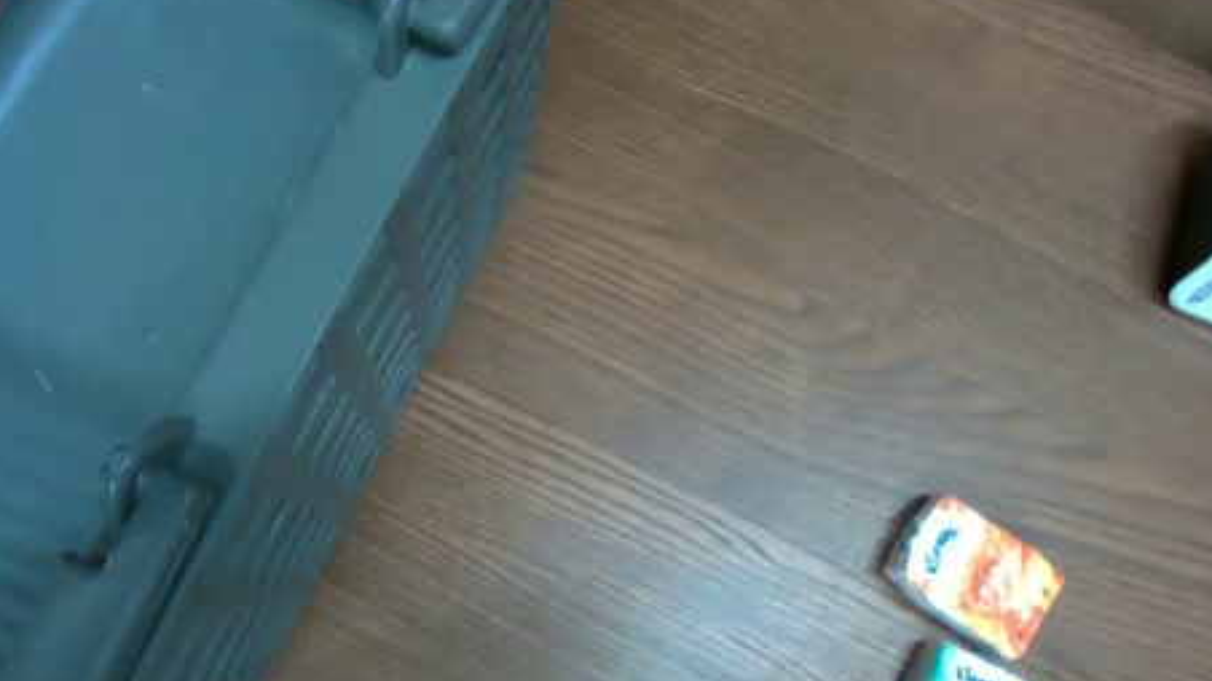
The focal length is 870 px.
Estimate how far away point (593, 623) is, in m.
0.419
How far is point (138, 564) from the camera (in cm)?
17.0
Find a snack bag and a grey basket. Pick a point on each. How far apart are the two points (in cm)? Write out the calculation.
Snack bag: pixel (974, 575), depth ≈ 42.2 cm
Grey basket: pixel (170, 180), depth ≈ 39.6 cm
Offset across the image ≈ 41.9 cm
Depth offset = 42.2 − 39.6 = 2.6 cm
Distance = √(offset across the image² + depth offset²) = √(41.9² + 2.6²) = 42.0 cm
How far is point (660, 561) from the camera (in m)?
0.428
